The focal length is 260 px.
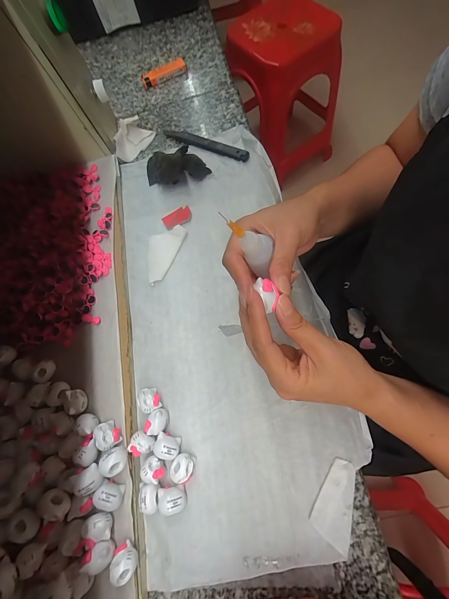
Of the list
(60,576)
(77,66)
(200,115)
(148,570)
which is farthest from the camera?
(200,115)

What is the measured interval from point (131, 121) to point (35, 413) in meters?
0.419

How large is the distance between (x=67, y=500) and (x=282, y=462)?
20.0 cm

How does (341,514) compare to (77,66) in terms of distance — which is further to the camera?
(77,66)

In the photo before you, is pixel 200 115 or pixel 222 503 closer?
pixel 222 503

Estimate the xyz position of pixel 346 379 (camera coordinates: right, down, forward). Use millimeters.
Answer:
(85, 56, 182)

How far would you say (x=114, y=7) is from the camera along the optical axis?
18.97 inches

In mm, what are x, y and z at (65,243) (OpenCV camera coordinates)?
(-204, -72, 335)

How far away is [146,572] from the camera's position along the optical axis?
9.45 inches

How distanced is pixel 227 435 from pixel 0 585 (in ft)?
0.672

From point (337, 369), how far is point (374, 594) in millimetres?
208

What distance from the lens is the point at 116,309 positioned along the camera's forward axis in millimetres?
314

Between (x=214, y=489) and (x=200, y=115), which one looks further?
(x=200, y=115)

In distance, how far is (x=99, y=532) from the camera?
23.1cm

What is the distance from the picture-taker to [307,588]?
226mm

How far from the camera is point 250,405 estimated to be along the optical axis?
27.1 cm

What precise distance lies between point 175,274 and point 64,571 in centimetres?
29.2

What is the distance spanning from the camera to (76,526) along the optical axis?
0.237m

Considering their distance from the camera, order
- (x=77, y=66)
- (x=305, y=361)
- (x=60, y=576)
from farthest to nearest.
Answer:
(x=77, y=66)
(x=60, y=576)
(x=305, y=361)

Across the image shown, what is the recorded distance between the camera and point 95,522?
0.765 feet

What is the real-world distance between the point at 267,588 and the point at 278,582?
0.011m

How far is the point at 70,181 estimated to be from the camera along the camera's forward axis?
1.223ft

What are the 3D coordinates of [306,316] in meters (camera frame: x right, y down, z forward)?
(0.093, 0.019, 0.296)
